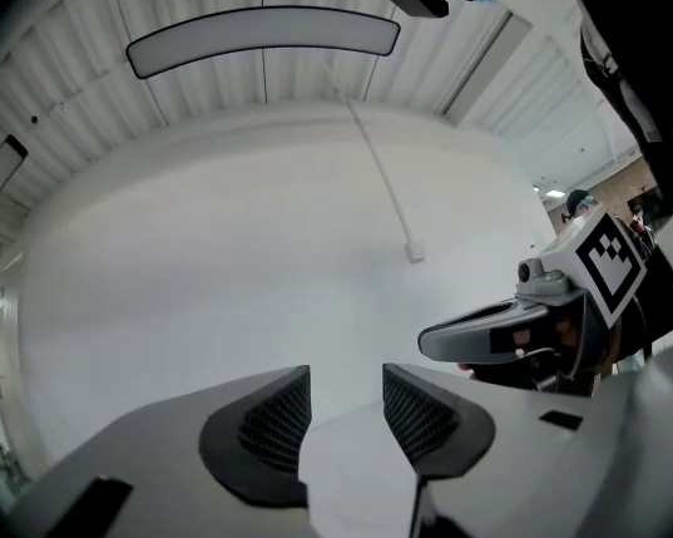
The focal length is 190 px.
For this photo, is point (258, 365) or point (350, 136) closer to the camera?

point (258, 365)

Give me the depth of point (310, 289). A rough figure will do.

0.59 m

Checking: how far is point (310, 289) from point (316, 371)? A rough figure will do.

0.26 m

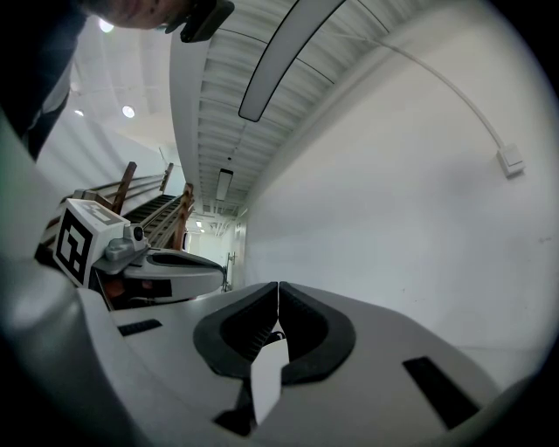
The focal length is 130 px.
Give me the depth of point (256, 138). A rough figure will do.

1.09 m

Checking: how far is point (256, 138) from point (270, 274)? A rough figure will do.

1.22 m

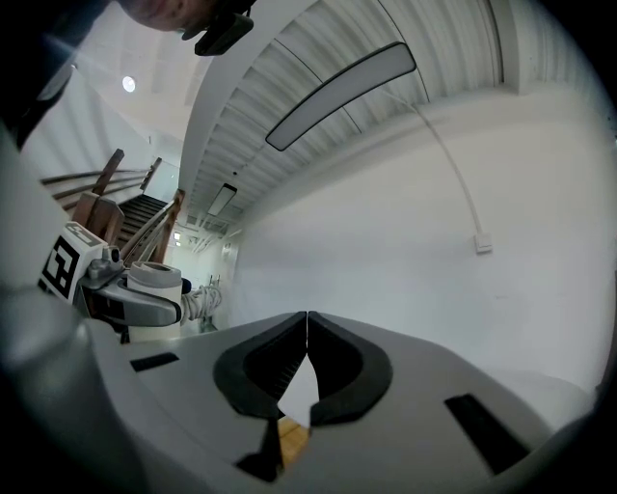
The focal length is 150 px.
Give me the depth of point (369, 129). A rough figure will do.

0.83 m

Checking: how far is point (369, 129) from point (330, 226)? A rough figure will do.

0.76 m

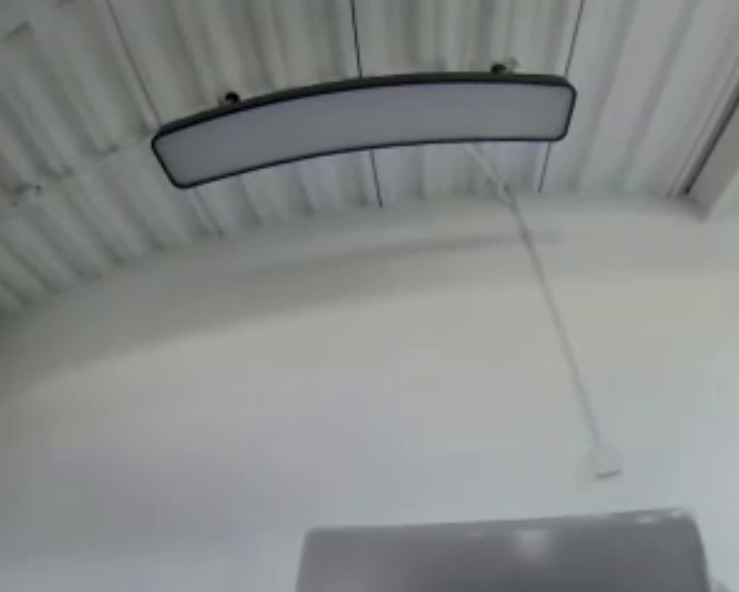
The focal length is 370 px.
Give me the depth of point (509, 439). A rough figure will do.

0.72 m

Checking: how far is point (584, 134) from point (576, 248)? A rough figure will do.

0.40 m

